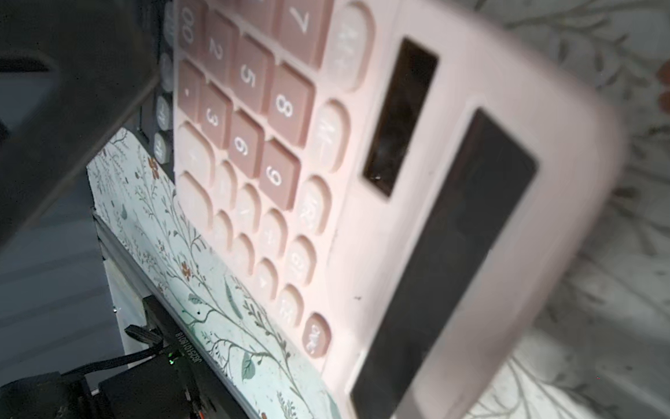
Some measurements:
Work out how far the spot at x=184, y=403 is from the camera's viewpoint. -> 35.3 centimetres
In the actual world, the spot at x=171, y=280 is how far from the spot at x=218, y=302? -> 9.9 centimetres
What depth does the camera see the spot at x=218, y=302 at? -> 28.6 centimetres
Estimate the distance that separates the spot at x=269, y=286 and the spot at x=412, y=401. -> 6.5 centimetres
22 centimetres — is the spot at x=171, y=280 closer than that to the camera? Reply YES or NO. -> NO
